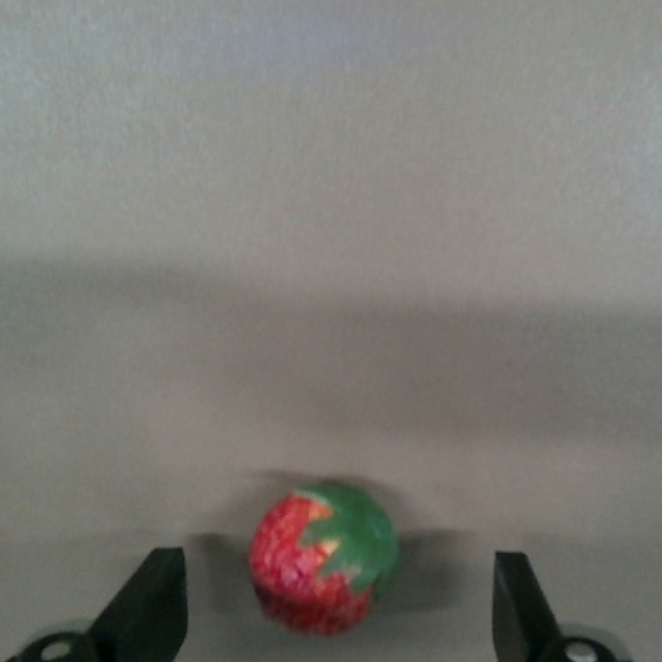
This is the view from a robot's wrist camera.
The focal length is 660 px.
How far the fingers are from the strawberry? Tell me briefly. 1 inch away.
